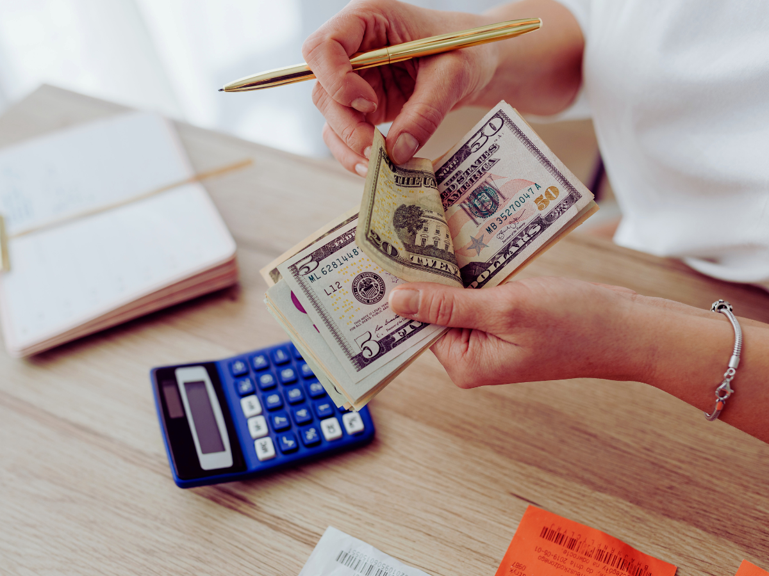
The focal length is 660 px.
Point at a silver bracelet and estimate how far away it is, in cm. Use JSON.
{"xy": [733, 360], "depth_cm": 30.1}
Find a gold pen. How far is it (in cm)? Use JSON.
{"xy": [392, 54], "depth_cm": 33.8}
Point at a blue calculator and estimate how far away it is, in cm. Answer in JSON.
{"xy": [250, 417], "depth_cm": 34.0}
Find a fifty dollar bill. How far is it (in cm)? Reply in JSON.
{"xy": [469, 207], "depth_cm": 33.8}
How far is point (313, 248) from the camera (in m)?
0.324
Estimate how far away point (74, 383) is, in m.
0.365
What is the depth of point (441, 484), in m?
0.322
